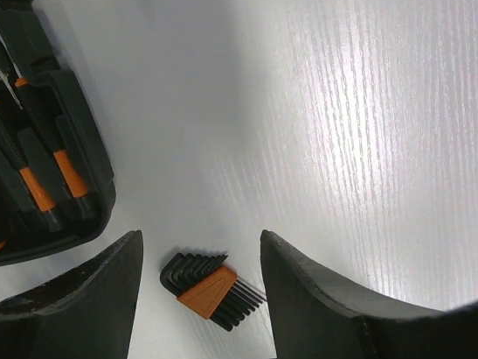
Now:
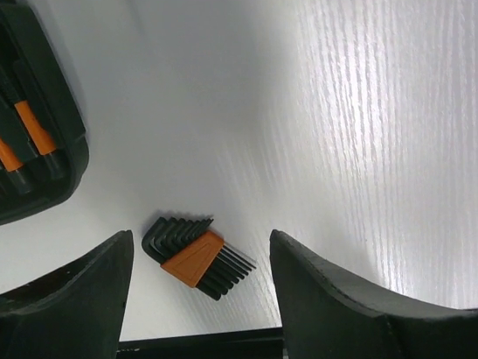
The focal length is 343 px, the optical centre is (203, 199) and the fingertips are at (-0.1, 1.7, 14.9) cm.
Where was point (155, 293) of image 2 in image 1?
[170, 325]
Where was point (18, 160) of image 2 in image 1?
[51, 201]
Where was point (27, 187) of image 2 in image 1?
[58, 226]
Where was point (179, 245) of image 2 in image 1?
[195, 279]
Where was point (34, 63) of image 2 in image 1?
[76, 119]
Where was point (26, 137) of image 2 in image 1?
[61, 182]
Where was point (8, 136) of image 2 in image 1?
[44, 180]
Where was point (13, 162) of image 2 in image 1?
[47, 203]
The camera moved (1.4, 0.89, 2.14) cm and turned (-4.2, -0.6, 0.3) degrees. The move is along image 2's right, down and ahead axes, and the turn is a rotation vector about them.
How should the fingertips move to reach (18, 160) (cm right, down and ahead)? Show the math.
Same point in image 1: (51, 201)
Lens distortion: small
With the camera's turn undone = (51, 201) rotated by (4.2, 0.6, -0.3) degrees = (55, 177)
Disparity in x = 55 - 18 = 37 px
Pixels from centre = 55 - 203 = -148 px
Depth = (focal length · move right - pixels from centre · move ahead) / disparity = (343 · 1.4 - (-148) · 2.14) / 37 = (480.2 - (-316.72)) / 37 = 796.92 / 37 = 21.5 cm
Right of the camera = (x - centre x) · depth / focal length = (18 - 203) · 21.5 / 343 = -11.6 cm
Down from the camera = (y - centre y) · depth / focal length = (160 - 199) · 21.5 / 343 = -2.4 cm
From the fingertips = (right, down, depth) - fingertips = (-11.6, -2.4, 21.5) - (-0.1, 1.7, 14.9) = (-11.5, -4.1, 6.6) cm
Between the fingers? no
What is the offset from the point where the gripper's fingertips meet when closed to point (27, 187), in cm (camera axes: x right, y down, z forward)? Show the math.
Same point in image 1: (58, 226)
Lens distortion: small
With the camera's turn undone = (58, 226) rotated by (4.2, 0.6, -0.3) degrees = (63, 201)
Disparity in x = 63 - 27 = 36 px
Pixels from centre = 63 - 203 = -140 px
Depth = (focal length · move right - pixels from centre · move ahead) / disparity = (343 · 1.4 - (-140) · 2.14) / 36 = (480.2 - (-299.6)) / 36 = 779.8 / 36 = 21.7 cm
Right of the camera = (x - centre x) · depth / focal length = (27 - 203) · 21.7 / 343 = -11.1 cm
Down from the camera = (y - centre y) · depth / focal length = (187 - 199) · 21.7 / 343 = -0.8 cm
From the fingertips = (right, down, depth) - fingertips = (-11.1, -0.8, 21.7) - (-0.1, 1.7, 14.9) = (-11.0, -2.5, 6.8) cm
Between the fingers? no
